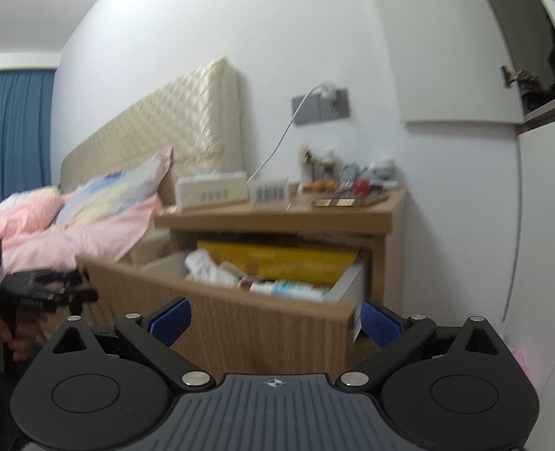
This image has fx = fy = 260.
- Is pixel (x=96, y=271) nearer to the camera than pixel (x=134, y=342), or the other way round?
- Pixel (x=134, y=342)
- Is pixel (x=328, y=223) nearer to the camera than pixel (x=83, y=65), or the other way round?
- Pixel (x=328, y=223)
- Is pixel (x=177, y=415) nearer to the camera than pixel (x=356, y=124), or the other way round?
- Pixel (x=177, y=415)
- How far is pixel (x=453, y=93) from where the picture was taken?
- 0.509 m
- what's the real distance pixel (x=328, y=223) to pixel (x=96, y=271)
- 0.282 m
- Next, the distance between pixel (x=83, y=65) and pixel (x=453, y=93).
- 2.350 m
